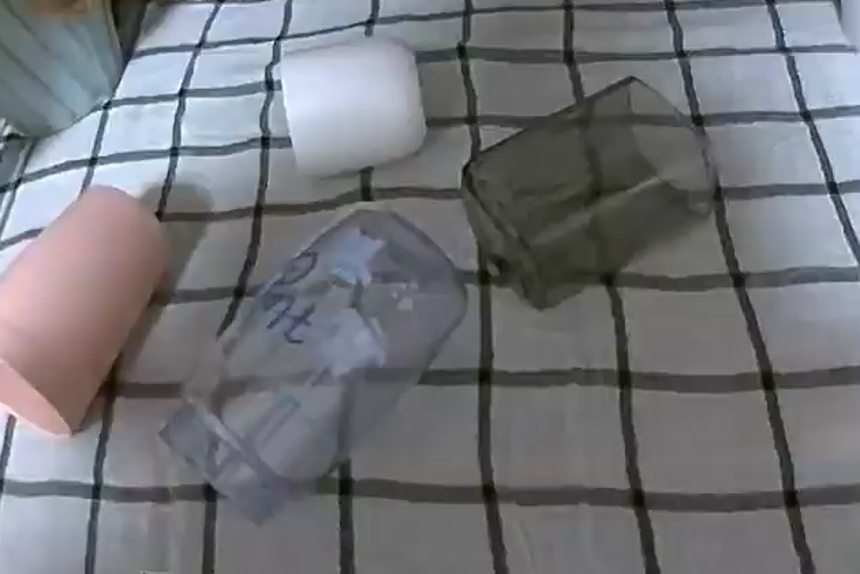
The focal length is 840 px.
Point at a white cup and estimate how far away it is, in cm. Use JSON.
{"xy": [352, 99], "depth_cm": 38.1}
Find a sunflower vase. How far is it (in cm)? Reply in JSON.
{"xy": [26, 19], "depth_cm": 40.4}
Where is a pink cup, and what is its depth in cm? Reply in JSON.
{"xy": [41, 339], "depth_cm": 31.6}
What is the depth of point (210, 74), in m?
0.490
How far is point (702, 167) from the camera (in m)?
0.345
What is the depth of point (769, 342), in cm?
34.9
